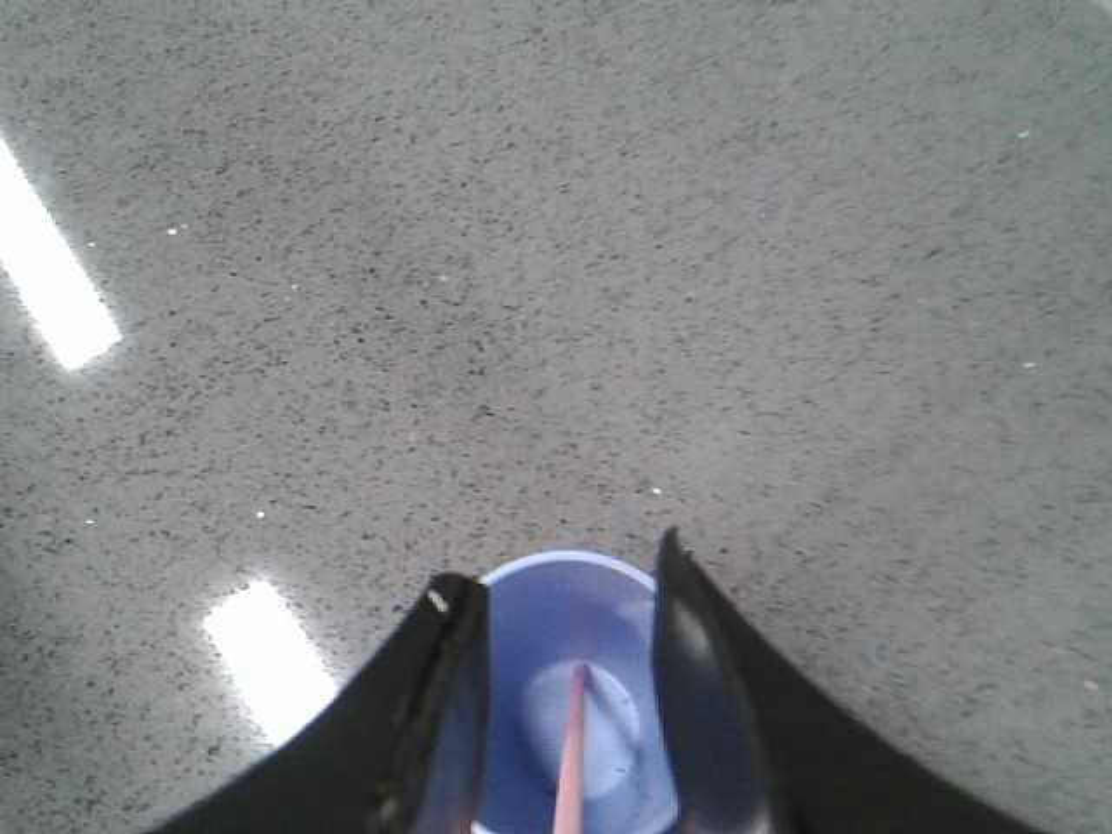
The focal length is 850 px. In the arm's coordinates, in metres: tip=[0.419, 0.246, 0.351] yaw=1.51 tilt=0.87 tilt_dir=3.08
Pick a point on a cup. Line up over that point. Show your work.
Cup: pixel (523, 668)
Going straight down, the gripper lands at: (569, 766)
Offset right in the image ≈ -0.015 m
Offset up in the image ≈ 0.036 m
Image right, in the arm's axes = (cos(yaw), sin(yaw)) = (cos(1.51), sin(1.51)) = (0.061, 0.998)
Image up, in the arm's axes = (-sin(yaw), cos(yaw)) = (-0.998, 0.061)
Move = offset right × image right + offset up × image up = -0.015 × (0.061, 0.998) + 0.036 × (-0.998, 0.061) = (-0.037, -0.013) m
Goal = tip + move = (0.419, 0.246) + (-0.037, -0.013) = (0.382, 0.233) m
Length of the move = √((-0.037)² + (-0.013)²) = 0.039 m
Lined up to begin with (within 0.02 m)? 0.039 ≥ 0.02, so no
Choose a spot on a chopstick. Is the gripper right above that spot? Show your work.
Chopstick: pixel (572, 749)
Going straight down, the gripper lands at: (569, 766)
Offset right in the image ≈ 0.002 m
Offset up in the image ≈ 0.007 m
Image right, in the arm's axes = (cos(yaw), sin(yaw)) = (cos(1.51), sin(1.51)) = (0.061, 0.998)
Image up, in the arm's axes = (-sin(yaw), cos(yaw)) = (-0.998, 0.061)
Move = offset right × image right + offset up × image up = 0.002 × (0.061, 0.998) + 0.007 × (-0.998, 0.061) = (-0.007, 0.002) m
Goal = tip + move = (0.419, 0.246) + (-0.007, 0.002) = (0.412, 0.248) m
Length of the move = √((-0.007)² + 0.002²) = 0.007 m
Lined up (within 0.02 m)? 0.007 < 0.02, so yes
